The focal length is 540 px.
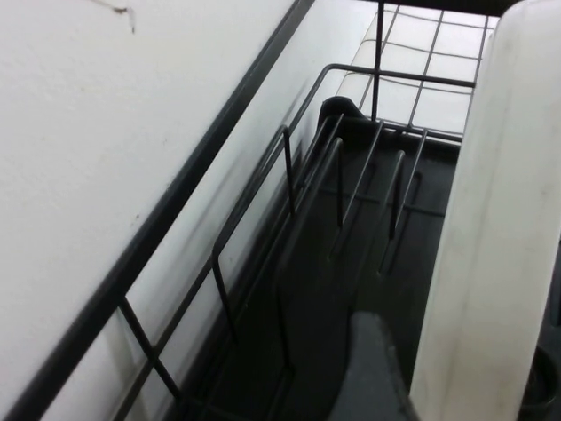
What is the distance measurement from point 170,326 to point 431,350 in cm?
14.5

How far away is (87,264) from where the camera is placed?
6.88 inches

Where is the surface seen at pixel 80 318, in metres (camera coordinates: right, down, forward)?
(-0.065, 0.035, 0.177)

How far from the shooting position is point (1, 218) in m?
0.136

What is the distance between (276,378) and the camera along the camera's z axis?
28.4 centimetres

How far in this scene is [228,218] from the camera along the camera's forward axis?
0.857 ft

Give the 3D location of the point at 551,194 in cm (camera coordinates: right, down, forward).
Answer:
(5.6, -0.3, 11.3)

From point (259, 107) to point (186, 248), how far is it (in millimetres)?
87

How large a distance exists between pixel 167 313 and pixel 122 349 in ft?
0.109

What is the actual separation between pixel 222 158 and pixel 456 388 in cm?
16.5

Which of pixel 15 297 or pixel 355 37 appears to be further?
pixel 355 37

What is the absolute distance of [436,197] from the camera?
35.7 cm

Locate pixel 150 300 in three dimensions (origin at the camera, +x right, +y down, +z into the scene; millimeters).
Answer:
(-54, 38, 225)

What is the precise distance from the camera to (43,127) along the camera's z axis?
14.2 cm

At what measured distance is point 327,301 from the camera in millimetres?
312

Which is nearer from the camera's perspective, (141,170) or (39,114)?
(39,114)

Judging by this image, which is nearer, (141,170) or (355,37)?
(141,170)

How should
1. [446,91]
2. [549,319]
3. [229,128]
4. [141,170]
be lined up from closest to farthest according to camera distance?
1. [141,170]
2. [229,128]
3. [549,319]
4. [446,91]

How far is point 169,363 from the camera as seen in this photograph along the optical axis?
0.258 metres

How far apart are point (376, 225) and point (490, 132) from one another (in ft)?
0.727

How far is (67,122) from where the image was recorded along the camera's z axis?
5.91 inches

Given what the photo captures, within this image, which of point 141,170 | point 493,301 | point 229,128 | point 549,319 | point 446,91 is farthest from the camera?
point 446,91

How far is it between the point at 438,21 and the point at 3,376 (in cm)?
45.2
